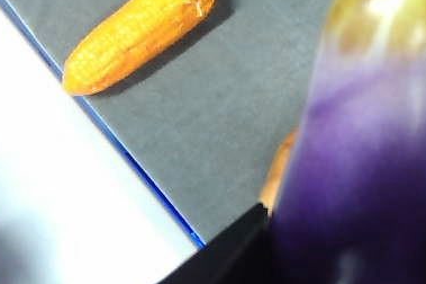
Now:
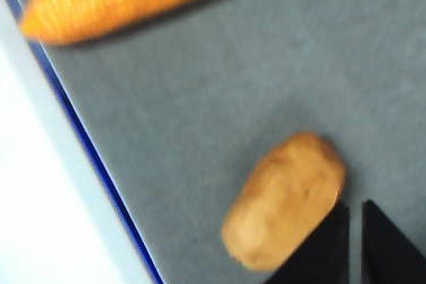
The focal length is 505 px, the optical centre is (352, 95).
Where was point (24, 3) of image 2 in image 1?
[61, 67]
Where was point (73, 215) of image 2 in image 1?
[140, 228]
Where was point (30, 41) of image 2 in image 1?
[73, 95]
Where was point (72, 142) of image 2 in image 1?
[125, 170]
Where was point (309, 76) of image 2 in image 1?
[308, 68]
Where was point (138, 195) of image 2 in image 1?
[187, 201]
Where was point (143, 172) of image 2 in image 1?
[187, 182]
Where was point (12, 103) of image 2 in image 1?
[72, 149]
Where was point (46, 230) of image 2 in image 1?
[121, 245]
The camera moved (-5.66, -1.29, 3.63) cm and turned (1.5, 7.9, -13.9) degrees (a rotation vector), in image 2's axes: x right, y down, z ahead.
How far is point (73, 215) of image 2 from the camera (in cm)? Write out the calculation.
Match in image 1: (140, 228)
Lens distortion: small
Corrected for the turn = (140, 228) rotated by (-1.5, -7.9, 13.9) degrees = (21, 184)
Disparity in x = 21 - 73 = -52 px
Pixels from centre = 21 - 352 = -331 px
Depth = (focal length × move right - pixels from centre × move ahead) / disparity = (505 × (-5.66) - (-331) × 3.63) / (-52) = (-2858.3 - (-1201.53)) / (-52) = -1656.77 / (-52) = 31.9 cm
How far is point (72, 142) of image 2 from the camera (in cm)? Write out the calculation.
Match in image 1: (125, 170)
Lens distortion: small
Corrected for the turn = (125, 170) rotated by (-1.5, -7.9, 13.9) degrees = (21, 120)
Disparity in x = 21 - 72 = -51 px
Pixels from centre = 21 - 352 = -331 px
Depth = (focal length × move right - pixels from centre × move ahead) / disparity = (505 × (-5.66) - (-331) × 3.63) / (-51) = (-2858.3 - (-1201.53)) / (-51) = -1656.77 / (-51) = 32.5 cm
